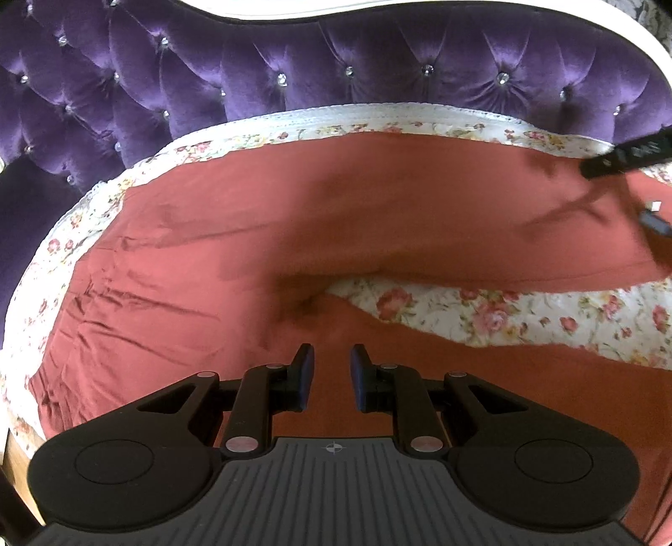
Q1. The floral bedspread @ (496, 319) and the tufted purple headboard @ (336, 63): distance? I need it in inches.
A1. 13.9 inches

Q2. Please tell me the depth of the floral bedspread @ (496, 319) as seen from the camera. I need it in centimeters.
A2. 19.4 centimeters

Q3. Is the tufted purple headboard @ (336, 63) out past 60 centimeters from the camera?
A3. No

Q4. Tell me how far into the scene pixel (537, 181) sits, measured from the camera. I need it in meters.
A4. 0.252 meters

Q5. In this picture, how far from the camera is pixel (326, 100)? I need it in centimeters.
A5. 37.4 centimeters

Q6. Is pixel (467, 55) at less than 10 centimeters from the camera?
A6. No

